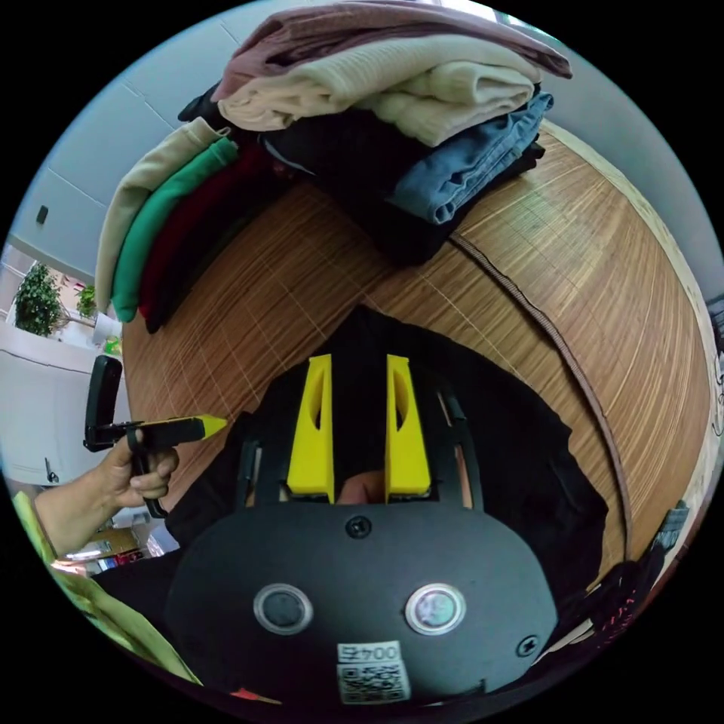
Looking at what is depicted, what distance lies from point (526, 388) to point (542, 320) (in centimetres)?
6.9

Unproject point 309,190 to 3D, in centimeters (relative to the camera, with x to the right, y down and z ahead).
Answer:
(-7.9, -25.7, 23.7)

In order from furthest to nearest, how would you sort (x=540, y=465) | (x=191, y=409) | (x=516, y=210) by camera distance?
(x=191, y=409) → (x=516, y=210) → (x=540, y=465)

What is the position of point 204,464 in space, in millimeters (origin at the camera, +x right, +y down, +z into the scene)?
(-211, 129, 212)

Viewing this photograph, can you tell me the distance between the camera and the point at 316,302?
0.204 m

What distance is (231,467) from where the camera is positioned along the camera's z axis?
19.6 cm

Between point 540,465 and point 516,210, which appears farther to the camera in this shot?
point 516,210

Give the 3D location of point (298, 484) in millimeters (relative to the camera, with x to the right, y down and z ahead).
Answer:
(-21, 37, 59)

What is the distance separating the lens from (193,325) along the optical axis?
0.819 feet

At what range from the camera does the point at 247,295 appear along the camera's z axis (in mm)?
229

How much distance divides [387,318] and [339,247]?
10.4 cm

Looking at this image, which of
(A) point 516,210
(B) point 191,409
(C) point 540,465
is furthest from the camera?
(B) point 191,409

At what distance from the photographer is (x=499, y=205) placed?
17.1cm

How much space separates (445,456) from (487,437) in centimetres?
10.4

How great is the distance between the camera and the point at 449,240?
181mm

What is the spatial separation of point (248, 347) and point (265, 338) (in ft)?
0.086

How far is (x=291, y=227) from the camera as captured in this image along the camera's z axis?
23.0cm

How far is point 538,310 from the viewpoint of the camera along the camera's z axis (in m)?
0.150

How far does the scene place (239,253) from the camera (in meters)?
0.247

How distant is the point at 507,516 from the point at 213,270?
18.49 inches

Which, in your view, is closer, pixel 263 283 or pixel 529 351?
pixel 529 351

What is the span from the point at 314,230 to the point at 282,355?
0.157m

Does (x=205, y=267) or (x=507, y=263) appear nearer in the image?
(x=507, y=263)
